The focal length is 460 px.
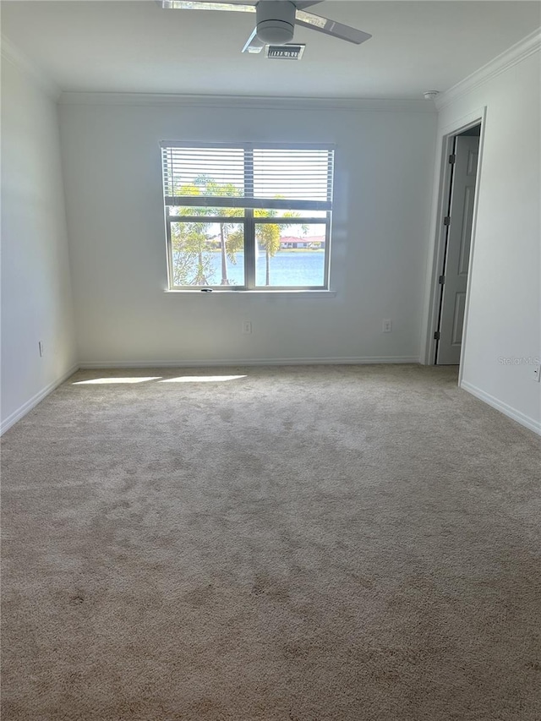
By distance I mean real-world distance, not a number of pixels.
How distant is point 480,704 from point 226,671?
2.45ft

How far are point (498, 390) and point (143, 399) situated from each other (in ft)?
9.48

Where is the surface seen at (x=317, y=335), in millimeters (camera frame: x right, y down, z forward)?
(504, -272, 4973)

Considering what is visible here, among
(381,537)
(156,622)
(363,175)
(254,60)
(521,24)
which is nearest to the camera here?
(156,622)

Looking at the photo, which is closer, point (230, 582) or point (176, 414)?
point (230, 582)

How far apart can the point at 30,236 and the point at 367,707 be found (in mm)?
3758

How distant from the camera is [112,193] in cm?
449

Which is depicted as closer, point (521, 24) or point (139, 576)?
point (139, 576)

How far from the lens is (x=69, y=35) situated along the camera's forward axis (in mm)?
3012

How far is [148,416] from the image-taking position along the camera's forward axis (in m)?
3.50

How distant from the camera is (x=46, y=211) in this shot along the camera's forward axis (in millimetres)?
3994

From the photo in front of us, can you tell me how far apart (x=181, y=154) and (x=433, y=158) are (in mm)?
2517

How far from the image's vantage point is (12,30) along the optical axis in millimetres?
2951

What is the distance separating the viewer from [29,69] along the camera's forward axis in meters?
3.53

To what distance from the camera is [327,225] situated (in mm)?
4773

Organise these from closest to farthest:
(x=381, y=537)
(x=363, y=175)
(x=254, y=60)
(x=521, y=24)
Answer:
(x=381, y=537), (x=521, y=24), (x=254, y=60), (x=363, y=175)

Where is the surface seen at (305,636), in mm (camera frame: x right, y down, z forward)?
(117, 926, 1551)

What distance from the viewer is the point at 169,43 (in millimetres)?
3127

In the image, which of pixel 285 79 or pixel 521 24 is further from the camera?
pixel 285 79

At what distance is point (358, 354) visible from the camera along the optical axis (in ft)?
16.6

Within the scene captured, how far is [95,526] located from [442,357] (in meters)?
4.00

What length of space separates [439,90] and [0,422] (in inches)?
177

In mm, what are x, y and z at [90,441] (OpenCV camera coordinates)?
(-1188, 534, 3049)
